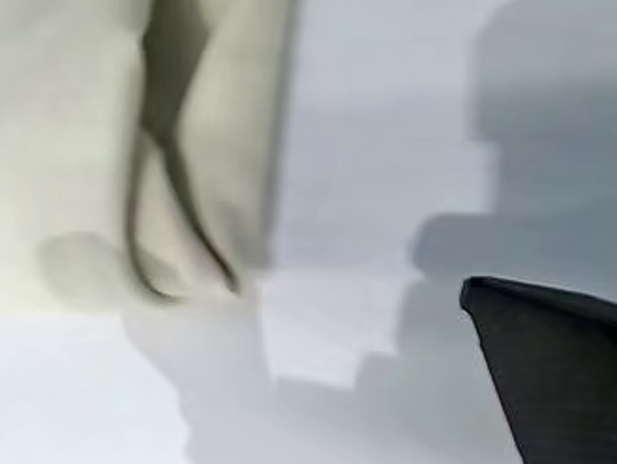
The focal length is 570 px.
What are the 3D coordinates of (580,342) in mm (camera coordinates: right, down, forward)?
(33, 14, 75)

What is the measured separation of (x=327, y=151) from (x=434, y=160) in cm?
2.3

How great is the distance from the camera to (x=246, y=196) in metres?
0.131

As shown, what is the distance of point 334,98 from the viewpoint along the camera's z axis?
131 mm

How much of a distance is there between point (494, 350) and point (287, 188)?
0.057 metres

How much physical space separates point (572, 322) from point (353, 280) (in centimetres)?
5.7

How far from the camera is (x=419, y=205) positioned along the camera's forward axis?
0.125 meters

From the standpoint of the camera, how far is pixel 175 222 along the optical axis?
131mm

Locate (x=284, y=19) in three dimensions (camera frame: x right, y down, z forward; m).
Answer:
(-0.006, -0.047, 0.134)

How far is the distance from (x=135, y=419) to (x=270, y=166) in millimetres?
72

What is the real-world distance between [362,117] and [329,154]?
0.035 feet

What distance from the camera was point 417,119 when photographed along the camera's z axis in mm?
127

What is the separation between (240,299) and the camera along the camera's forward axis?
133 millimetres

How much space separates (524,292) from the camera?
0.090m

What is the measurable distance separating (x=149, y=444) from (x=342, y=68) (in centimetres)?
10.1

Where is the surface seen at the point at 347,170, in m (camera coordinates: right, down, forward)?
(0.008, -0.013, 0.129)

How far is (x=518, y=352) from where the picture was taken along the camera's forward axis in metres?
0.089

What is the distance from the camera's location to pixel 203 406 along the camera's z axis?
13.4cm
